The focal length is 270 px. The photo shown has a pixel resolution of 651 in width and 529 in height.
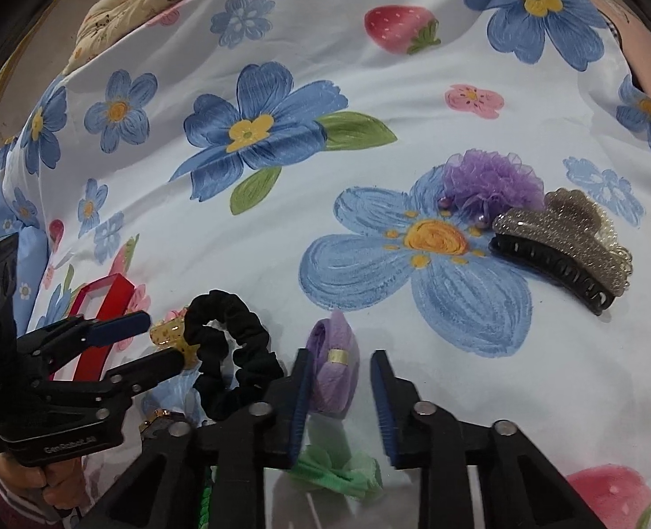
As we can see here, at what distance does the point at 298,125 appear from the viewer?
0.320 metres

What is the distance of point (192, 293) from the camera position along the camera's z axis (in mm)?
210

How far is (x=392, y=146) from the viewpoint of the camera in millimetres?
256

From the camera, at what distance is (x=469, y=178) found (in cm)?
16.1

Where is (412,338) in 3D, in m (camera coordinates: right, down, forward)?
(0.043, 0.037, 0.127)

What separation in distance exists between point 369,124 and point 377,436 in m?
0.296

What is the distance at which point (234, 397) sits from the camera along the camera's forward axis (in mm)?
133

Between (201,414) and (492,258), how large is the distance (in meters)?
0.206

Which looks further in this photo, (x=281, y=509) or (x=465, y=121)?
(x=465, y=121)

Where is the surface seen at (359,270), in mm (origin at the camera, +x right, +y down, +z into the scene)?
(20, 3, 160)

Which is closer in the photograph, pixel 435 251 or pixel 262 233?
pixel 435 251

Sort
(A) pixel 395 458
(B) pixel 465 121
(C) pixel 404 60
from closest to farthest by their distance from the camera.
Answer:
(A) pixel 395 458 → (B) pixel 465 121 → (C) pixel 404 60

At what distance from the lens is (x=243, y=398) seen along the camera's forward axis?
0.427ft

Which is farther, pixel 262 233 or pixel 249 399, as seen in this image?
pixel 262 233

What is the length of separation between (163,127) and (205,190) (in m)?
0.216

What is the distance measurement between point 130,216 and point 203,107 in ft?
0.704

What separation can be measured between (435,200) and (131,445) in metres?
0.312

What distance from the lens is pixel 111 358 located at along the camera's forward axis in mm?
210

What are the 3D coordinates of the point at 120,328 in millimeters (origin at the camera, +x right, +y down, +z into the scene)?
(-157, 45, 160)

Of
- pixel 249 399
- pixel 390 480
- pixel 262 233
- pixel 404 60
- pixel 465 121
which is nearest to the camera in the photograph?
pixel 390 480

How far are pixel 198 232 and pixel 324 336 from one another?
19.8cm

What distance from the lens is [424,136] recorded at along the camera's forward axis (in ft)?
0.831

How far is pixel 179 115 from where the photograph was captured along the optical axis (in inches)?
14.62
